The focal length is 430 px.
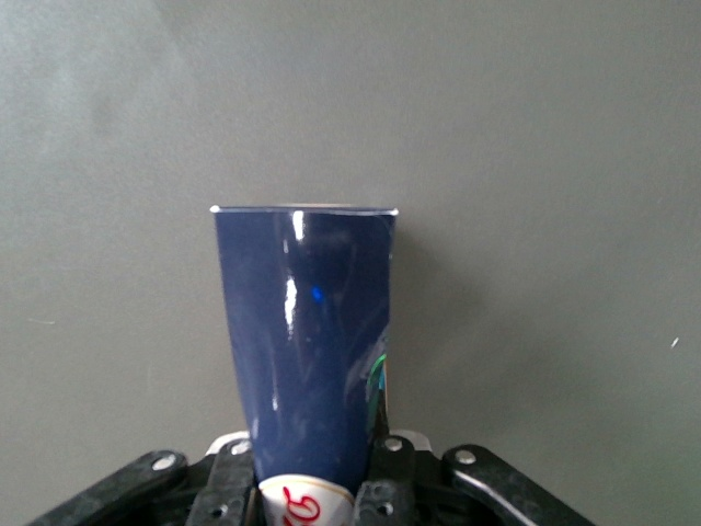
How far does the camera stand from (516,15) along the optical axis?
0.202 m

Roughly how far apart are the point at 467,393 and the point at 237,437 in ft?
0.481

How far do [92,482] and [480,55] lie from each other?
0.309 meters

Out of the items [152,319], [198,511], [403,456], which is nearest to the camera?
[198,511]

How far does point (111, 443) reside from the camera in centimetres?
23.6

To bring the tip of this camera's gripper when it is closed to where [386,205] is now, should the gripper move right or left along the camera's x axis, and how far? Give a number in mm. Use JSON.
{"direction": "right", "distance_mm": 29}

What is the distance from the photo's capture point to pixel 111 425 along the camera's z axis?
23.5cm

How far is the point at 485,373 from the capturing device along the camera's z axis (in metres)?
0.230

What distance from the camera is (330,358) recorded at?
0.327ft

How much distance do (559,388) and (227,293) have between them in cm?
20.0

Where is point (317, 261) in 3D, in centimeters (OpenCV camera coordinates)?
(-0.8, -0.2, 9.6)

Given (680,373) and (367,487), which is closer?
(367,487)

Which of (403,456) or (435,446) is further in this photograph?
(435,446)

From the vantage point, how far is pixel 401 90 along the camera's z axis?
0.207 meters

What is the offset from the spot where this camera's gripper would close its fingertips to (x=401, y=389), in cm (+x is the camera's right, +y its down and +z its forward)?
(3.8, 1.4, 6.8)

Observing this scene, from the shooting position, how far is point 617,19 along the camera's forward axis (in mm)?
202

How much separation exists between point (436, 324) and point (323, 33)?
156 mm

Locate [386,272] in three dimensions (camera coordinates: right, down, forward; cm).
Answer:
(0.8, 0.1, 10.4)

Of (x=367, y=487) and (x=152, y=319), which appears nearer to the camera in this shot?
(x=367, y=487)

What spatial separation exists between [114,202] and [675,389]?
1.033 ft

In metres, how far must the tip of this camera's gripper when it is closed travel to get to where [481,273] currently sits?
0.110

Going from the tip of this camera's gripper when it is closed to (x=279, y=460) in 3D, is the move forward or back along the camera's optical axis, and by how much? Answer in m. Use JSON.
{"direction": "back", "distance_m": 0.062}

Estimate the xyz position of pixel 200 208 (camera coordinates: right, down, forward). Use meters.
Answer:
(-0.078, -0.031, 0.216)

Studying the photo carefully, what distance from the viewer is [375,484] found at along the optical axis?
9.3 centimetres

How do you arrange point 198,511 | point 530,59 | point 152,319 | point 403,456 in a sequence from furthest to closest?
point 152,319 > point 530,59 > point 403,456 > point 198,511

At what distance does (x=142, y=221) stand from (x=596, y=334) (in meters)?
0.246

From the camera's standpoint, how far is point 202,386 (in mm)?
231
